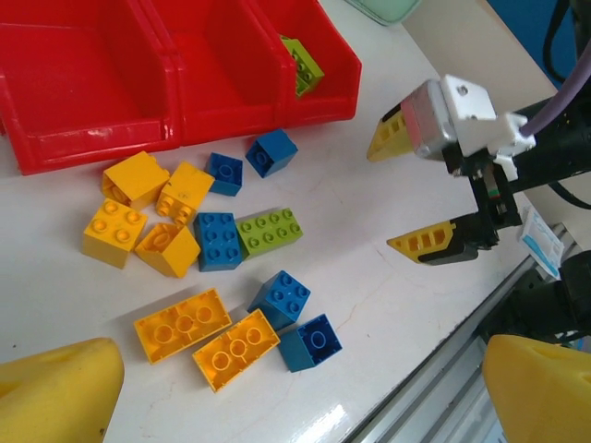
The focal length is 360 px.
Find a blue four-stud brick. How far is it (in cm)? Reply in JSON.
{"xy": [216, 234], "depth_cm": 30.3}
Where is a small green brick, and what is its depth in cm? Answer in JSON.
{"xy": [265, 233], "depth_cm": 33.1}
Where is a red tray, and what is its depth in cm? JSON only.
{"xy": [107, 78], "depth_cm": 34.5}
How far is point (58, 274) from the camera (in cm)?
25.4
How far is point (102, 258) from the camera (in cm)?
26.6
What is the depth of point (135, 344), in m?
0.257
